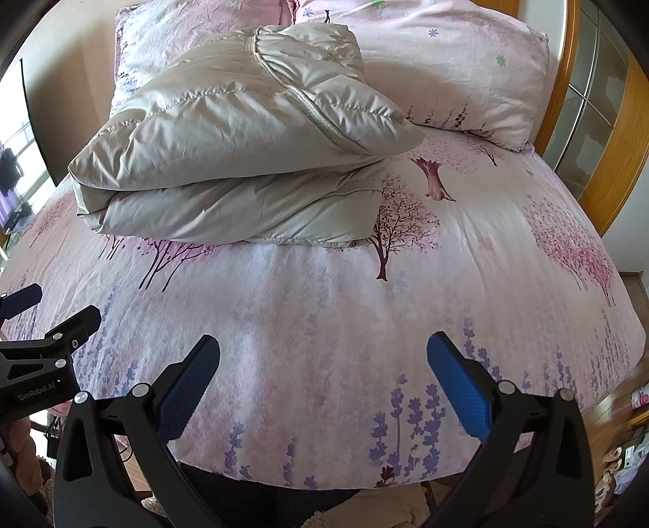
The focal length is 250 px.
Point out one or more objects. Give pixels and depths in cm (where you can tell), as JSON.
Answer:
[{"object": "pillows", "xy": [454, 69], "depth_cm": 28.2}, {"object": "wooden headboard", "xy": [567, 73]}]

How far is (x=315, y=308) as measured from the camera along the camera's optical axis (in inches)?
6.63

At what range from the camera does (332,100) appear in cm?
12.7

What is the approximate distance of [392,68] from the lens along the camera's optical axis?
30.9 centimetres

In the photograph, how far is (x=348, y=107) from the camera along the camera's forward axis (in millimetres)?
128

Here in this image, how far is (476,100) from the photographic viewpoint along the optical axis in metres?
0.315

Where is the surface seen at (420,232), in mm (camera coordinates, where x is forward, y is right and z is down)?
(219, 89, -31)

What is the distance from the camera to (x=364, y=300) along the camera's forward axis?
174 millimetres

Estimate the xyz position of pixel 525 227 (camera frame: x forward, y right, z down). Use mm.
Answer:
(238, 251, -48)

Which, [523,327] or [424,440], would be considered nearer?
[424,440]

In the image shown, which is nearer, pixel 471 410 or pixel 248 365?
pixel 471 410

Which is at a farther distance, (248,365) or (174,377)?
(248,365)

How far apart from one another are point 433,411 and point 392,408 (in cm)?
2.7

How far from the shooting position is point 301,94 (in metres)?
0.127

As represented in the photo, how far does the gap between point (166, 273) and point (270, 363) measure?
118 mm

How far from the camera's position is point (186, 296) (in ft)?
0.554

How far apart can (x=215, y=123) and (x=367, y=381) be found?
174 mm

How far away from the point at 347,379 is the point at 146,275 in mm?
181
